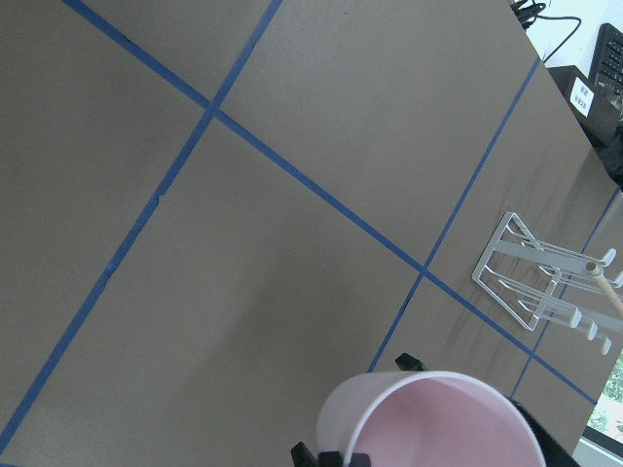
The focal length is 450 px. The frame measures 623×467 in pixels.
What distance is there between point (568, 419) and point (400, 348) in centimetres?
65.2

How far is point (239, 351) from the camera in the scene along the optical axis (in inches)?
21.06

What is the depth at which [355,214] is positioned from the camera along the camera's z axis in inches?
23.18

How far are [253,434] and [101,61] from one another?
1.485ft

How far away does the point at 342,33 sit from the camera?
0.523 m

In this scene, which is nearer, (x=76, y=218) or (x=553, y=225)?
(x=76, y=218)

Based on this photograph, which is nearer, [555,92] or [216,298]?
[216,298]

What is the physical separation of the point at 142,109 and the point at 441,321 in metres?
0.540

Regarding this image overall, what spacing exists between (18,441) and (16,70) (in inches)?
13.15

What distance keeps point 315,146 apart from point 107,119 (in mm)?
227

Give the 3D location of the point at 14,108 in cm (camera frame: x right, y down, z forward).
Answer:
(-24.5, -10.5, 37.0)

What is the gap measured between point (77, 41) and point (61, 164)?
106 mm

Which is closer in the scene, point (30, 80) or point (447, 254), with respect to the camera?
point (30, 80)

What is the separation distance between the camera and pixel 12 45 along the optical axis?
36.1 centimetres

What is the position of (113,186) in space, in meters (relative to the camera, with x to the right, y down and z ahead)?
(-0.186, -0.047, 0.424)

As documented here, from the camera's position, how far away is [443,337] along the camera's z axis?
2.425ft

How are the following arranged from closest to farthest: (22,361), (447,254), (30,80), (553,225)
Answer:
(30,80), (22,361), (447,254), (553,225)

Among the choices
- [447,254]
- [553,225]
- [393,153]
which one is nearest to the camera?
[393,153]

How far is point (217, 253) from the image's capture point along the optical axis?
494mm

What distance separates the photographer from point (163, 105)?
0.433 meters

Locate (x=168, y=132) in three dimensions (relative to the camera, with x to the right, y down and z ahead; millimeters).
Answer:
(-139, -101, 441)

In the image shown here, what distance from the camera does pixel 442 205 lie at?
67.4 cm

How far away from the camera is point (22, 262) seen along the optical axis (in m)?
0.396
